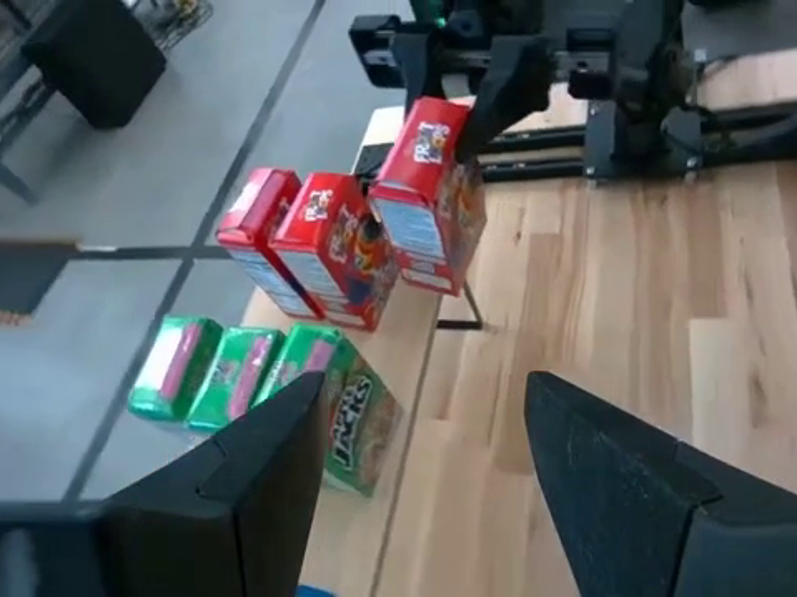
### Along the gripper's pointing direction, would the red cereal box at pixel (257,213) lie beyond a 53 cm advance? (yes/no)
No

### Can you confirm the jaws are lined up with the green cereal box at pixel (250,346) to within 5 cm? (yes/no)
No

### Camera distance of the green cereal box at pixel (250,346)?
34.3 cm or so.

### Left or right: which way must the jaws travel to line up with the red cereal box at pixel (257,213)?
Left.

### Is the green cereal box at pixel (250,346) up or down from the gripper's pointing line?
You'd move down.

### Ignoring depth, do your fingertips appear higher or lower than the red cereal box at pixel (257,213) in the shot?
The fingertips are lower in the shot.

